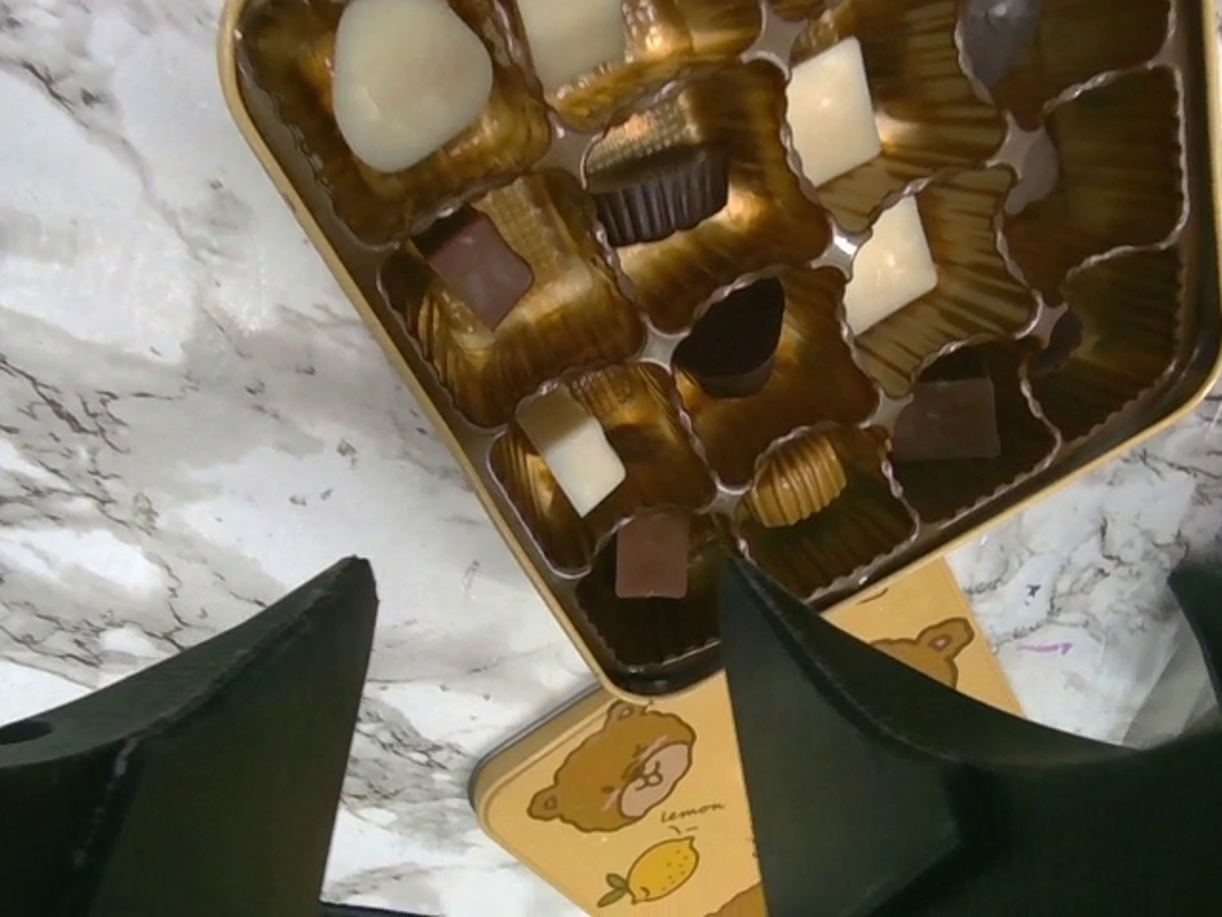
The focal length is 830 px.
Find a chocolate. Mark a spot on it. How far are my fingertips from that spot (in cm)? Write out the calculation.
Where the fingertips would meet: pixel (544, 573), depth ≈ 14.9 cm
Chocolate: pixel (657, 191), depth ≈ 17.6 cm
Forward = object depth - fingertip depth = 17.6 - 14.9 = 2.7 cm
Right of the fingertips ≈ 2.3 cm
Down from the fingertips ≈ -7.8 cm
Distance = sqrt(forward^2 + right^2 + down^2) = sqrt(2.7^2 + 2.3^2 + (-7.8)^2) = 8.6 cm
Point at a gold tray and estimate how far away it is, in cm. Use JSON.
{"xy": [1091, 243], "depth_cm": 20.6}
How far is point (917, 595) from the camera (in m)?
0.283
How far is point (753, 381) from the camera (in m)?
0.201
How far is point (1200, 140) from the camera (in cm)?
18.1
